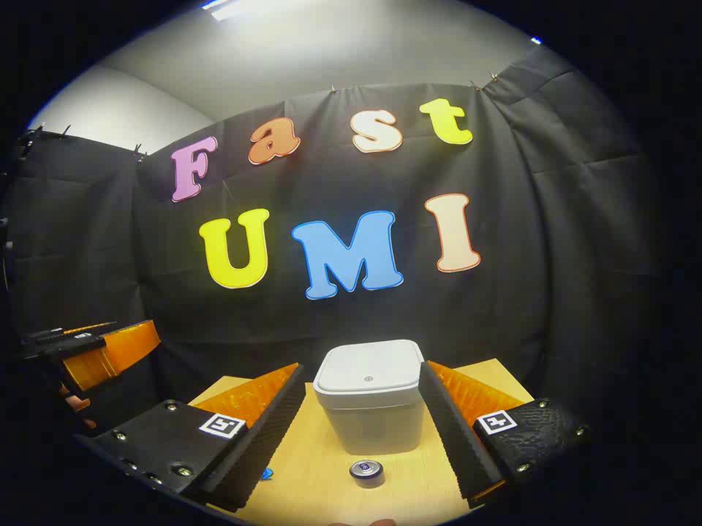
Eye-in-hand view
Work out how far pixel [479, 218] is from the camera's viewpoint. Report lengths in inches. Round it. 31 in
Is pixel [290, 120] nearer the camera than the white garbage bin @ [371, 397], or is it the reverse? The white garbage bin @ [371, 397]
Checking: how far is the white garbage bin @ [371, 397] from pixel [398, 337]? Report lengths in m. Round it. 0.49 m
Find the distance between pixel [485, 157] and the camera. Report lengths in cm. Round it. 77 cm
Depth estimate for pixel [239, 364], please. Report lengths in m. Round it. 0.80 m
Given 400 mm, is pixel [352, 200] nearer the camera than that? No
